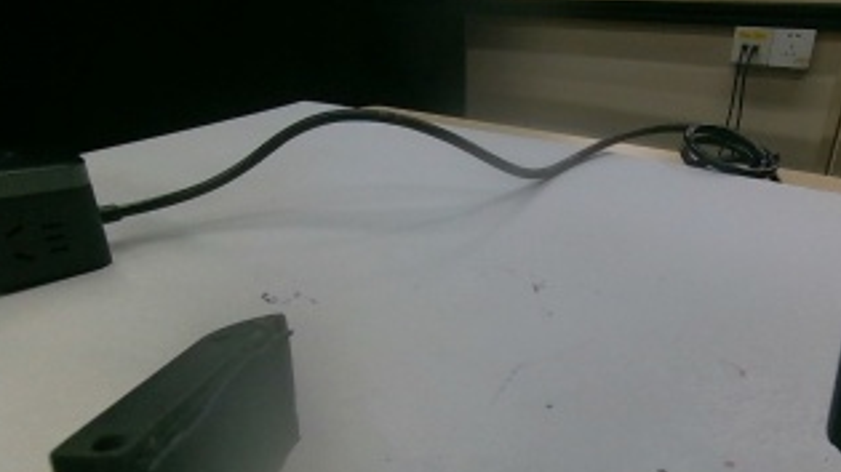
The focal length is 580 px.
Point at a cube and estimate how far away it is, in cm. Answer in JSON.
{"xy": [25, 225], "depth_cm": 27.6}
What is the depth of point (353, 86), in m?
1.152
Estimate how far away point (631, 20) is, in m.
1.463
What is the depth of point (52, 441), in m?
0.197
